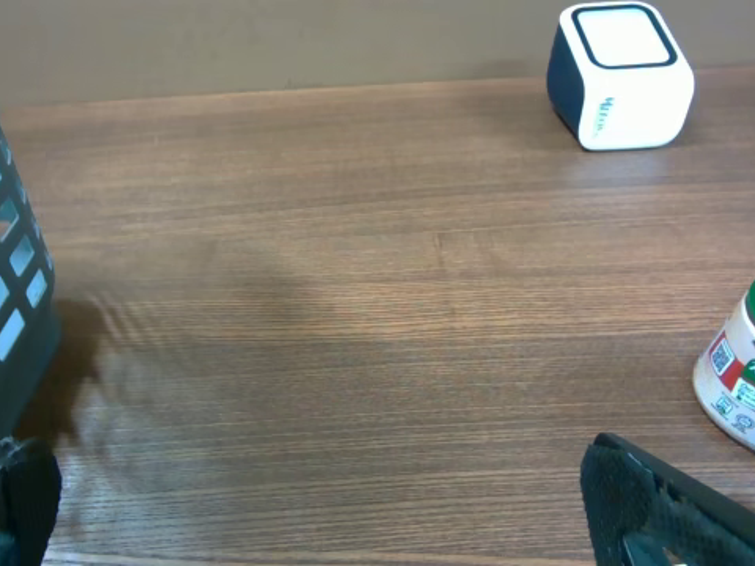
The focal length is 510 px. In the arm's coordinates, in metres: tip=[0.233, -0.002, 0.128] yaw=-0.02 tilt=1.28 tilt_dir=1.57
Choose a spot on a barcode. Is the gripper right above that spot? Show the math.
Barcode: pixel (722, 356)
Where the gripper would land: below the image
Gap right in the image ≈ 0.181 m
Gap up in the image ≈ 0.105 m
Image right, in the arm's axes = (cos(yaw), sin(yaw)) = (cos(-0.02), sin(-0.02)) = (1.000, -0.020)
Image up, in the arm's axes = (-sin(yaw), cos(yaw)) = (0.020, 1.000)
Move = gap right · image right + gap up · image up = 0.181 · (1.000, -0.020) + 0.105 · (0.020, 1.000) = (0.183, 0.101) m
Target = tip + move = (0.233, -0.002) + (0.183, 0.101) = (0.416, 0.099) m
Length of the move = √(0.183² + 0.101²) = 0.209 m
Lined up (within 0.02 m)? 0.209 ≥ 0.02, so no
